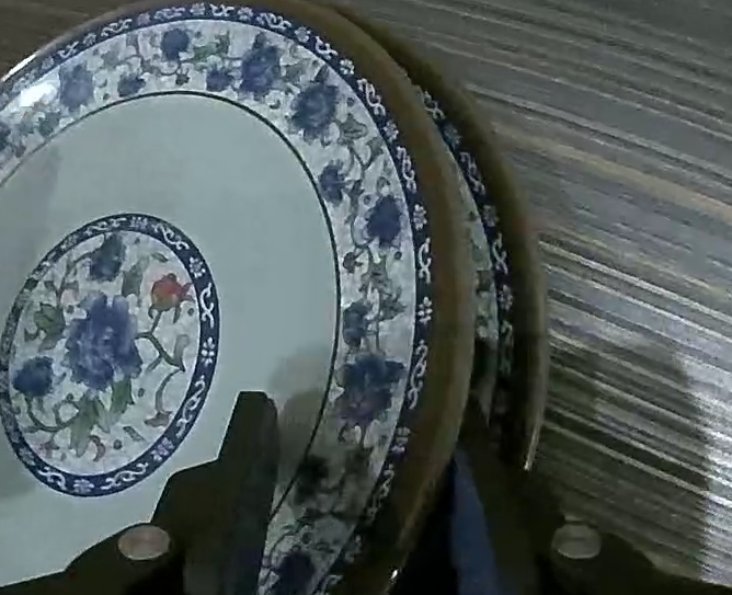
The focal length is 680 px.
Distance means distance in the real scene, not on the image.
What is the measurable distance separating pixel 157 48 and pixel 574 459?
0.146 m

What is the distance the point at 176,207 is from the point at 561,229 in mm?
93

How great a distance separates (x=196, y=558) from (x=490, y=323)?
66 millimetres

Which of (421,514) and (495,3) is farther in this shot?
(495,3)

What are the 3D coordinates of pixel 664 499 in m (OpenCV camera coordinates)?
(0.063, 0.044, 0.130)

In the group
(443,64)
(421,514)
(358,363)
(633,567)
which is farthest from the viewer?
(443,64)

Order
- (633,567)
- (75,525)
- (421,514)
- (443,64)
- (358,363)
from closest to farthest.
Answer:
(633,567)
(421,514)
(358,363)
(75,525)
(443,64)

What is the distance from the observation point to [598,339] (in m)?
0.143

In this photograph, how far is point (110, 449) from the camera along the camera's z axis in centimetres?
15.3

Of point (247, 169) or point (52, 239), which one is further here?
point (52, 239)

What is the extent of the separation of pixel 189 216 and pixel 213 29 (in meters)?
0.048

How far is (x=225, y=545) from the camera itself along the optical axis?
0.267 ft

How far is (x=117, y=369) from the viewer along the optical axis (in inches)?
6.28

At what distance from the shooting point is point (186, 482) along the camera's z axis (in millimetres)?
95

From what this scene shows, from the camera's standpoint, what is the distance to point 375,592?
0.333ft

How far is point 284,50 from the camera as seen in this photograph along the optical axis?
0.148 metres

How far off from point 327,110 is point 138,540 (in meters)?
0.098

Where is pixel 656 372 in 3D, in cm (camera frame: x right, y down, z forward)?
(6.3, 1.7, 13.7)

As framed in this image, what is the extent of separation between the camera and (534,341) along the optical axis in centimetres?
12.2

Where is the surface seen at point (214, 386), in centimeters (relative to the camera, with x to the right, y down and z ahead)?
(-3.4, 2.0, 14.8)

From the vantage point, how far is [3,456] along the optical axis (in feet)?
0.527

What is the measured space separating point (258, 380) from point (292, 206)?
0.039 meters
